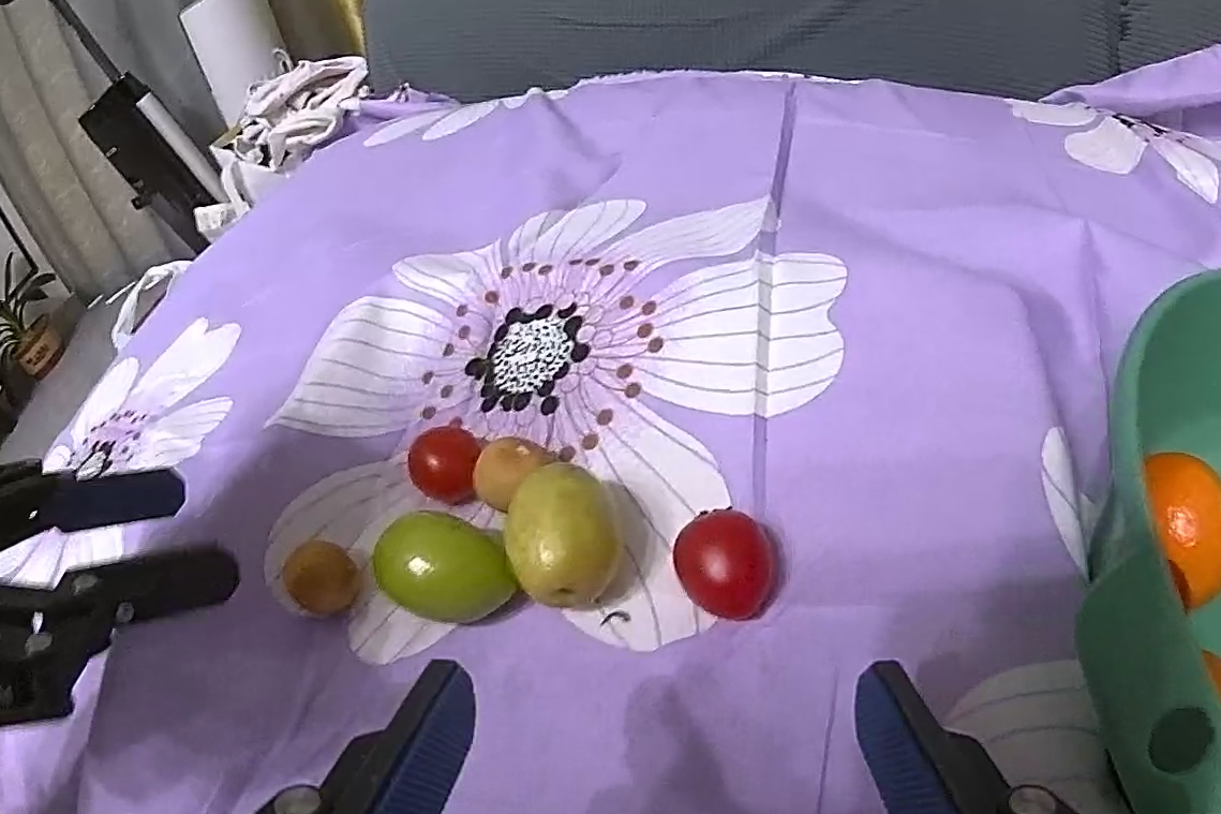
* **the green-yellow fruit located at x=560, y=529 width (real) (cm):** 3
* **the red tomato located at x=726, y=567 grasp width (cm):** 3
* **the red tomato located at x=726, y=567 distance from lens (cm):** 17
